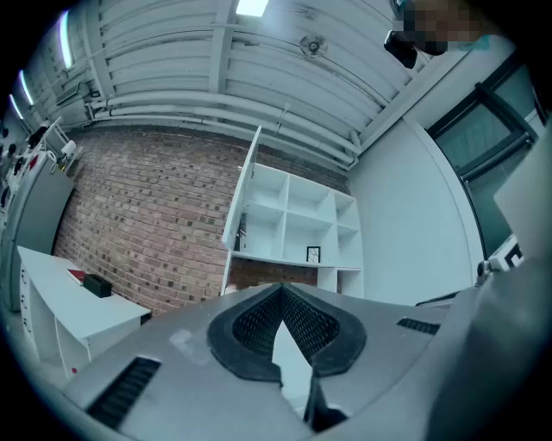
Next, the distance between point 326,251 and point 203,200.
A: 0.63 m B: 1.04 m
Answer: B
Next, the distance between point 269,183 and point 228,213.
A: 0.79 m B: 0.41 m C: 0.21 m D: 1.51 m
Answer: B
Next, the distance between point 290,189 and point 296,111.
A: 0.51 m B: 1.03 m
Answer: B
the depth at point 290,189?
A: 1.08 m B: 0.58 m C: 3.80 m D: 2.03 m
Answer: A
